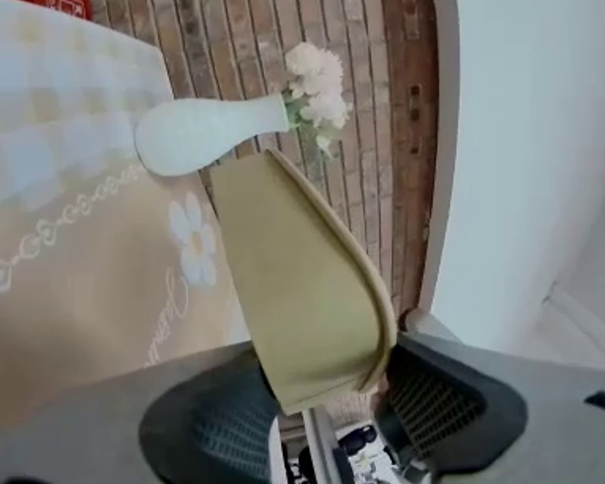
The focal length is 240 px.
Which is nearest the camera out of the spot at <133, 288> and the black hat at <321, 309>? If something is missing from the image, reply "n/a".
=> n/a
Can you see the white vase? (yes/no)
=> yes
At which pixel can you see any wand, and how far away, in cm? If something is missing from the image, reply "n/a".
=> n/a
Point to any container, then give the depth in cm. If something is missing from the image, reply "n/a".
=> <296, 276>, 9.2 centimetres
